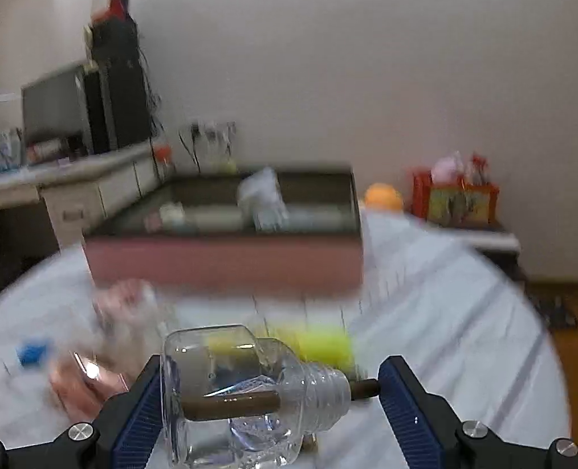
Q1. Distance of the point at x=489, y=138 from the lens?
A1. 1.3 metres.

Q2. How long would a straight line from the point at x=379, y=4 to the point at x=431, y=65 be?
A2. 0.3 metres.

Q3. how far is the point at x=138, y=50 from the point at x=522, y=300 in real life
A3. 1.6 metres.

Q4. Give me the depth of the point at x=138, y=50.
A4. 1.3 metres.

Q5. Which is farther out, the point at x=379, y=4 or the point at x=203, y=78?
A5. The point at x=203, y=78.

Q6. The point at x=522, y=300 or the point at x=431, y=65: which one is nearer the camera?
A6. The point at x=522, y=300.

